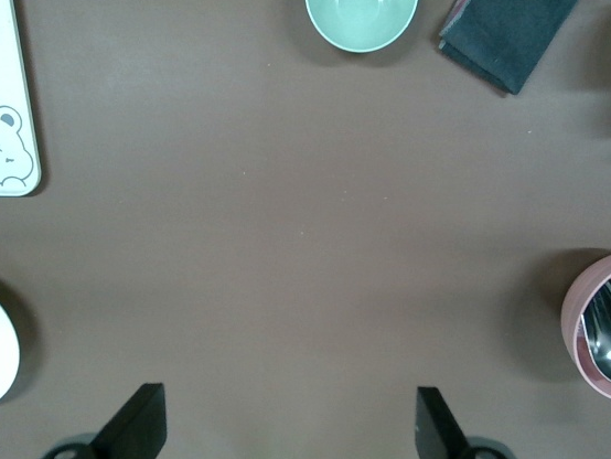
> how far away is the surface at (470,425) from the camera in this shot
From the lens, the surface at (470,425) is about 61.7 cm away.
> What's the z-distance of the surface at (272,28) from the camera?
The z-distance from the camera to the surface at (272,28) is 51.2 cm.
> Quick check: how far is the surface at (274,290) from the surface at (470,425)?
As the crow flies, the surface at (274,290) to the surface at (470,425) is 35.8 cm.
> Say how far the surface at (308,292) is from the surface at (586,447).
Between the surface at (308,292) and the surface at (586,447), the distance is 48.7 cm.
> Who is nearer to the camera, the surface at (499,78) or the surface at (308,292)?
From the camera's viewpoint, the closer of the surface at (499,78) and the surface at (308,292) is the surface at (499,78).
